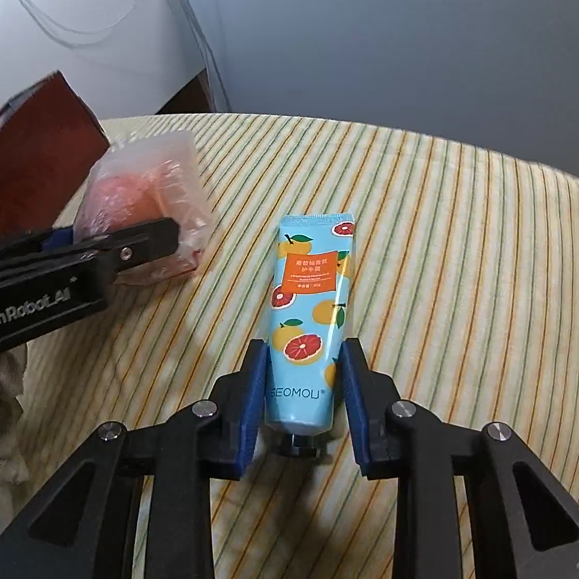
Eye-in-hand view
Hey, how would you shift the striped cloth at (x=483, y=295) so it ends up where the light blue hand cream tube at (x=310, y=316) is? Use the camera's left/right, up/down and forward/back. Report lengths in cm. Use signs: + is right and up and forward. Return JSON.

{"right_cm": -7.5, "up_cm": -0.6, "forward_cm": -0.4}

Does the light blue hand cream tube span more than 1.2 cm in width? Return JSON.

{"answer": true}

